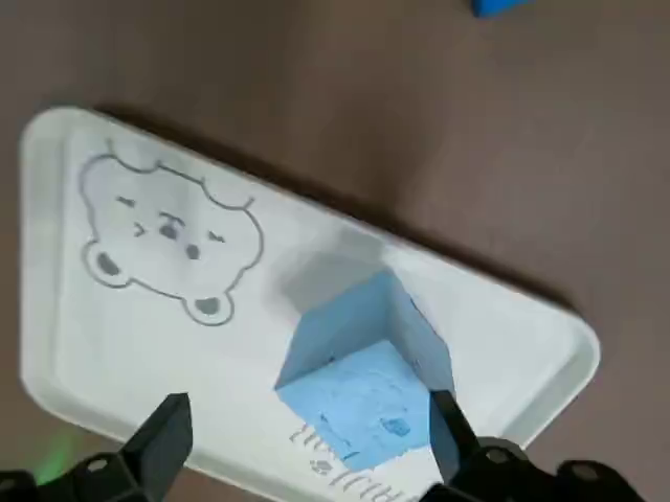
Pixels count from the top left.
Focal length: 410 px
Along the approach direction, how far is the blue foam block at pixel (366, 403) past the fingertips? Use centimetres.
0.9 centimetres

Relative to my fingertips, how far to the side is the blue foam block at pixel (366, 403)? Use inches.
Right 0.8 inches

